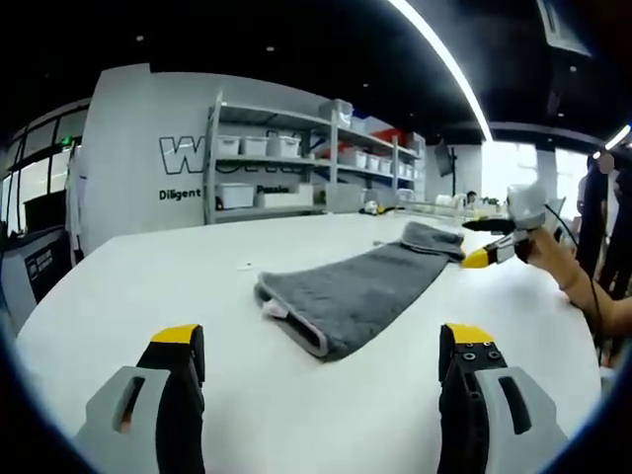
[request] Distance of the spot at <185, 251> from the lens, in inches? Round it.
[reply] 18 in.
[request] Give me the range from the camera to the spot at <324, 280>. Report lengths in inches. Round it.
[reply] 11 in.
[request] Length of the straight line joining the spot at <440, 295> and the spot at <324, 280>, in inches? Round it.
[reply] 7 in.
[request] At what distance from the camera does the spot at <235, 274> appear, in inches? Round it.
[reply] 13 in.
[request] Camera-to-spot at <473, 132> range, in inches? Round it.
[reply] 156 in.
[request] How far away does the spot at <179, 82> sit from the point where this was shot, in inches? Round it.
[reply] 64 in.
